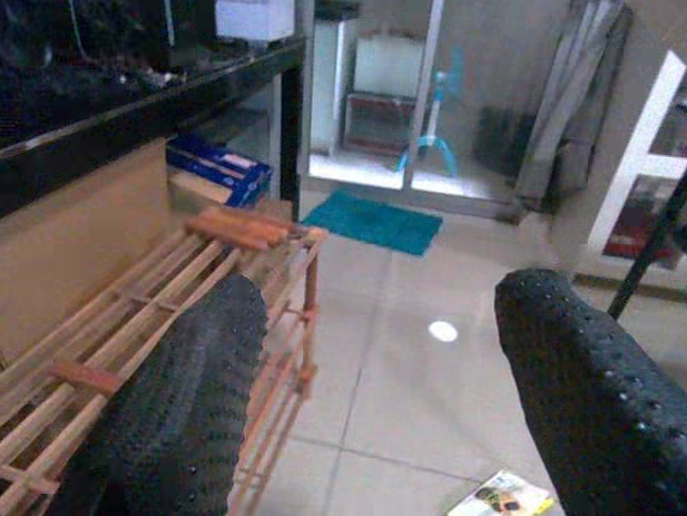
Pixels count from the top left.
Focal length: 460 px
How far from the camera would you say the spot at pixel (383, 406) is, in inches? Around 39 in.
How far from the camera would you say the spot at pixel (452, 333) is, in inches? Around 47 in.
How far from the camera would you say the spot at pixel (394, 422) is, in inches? Around 38 in.
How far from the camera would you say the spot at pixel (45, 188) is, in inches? Around 21 in.
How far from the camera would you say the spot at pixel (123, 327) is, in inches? Around 24 in.
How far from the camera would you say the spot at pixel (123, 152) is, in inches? Around 26 in.
